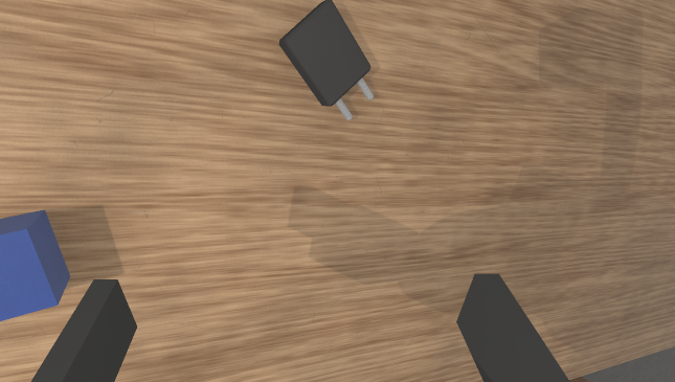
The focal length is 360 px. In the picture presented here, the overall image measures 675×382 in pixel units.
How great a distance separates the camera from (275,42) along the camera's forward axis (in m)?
0.20

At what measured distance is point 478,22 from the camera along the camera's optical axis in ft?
0.89

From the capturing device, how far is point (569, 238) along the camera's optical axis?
38.9 cm

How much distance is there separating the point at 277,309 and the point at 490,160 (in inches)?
8.12

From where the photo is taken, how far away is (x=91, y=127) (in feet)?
0.56

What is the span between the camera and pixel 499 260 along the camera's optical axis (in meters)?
0.35

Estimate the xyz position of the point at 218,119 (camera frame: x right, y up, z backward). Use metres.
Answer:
(-0.069, 0.040, -0.199)

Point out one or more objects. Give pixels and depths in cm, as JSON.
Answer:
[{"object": "plug", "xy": [327, 55], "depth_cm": 20.7}]

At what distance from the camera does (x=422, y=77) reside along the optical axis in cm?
25.8

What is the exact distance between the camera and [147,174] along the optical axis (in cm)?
18.7

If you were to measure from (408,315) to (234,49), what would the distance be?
246 mm

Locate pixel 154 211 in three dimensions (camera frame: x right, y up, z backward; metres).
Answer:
(-0.105, -0.012, -0.193)

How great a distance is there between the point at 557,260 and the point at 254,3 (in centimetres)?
37.0

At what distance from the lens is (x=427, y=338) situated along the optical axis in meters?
0.33
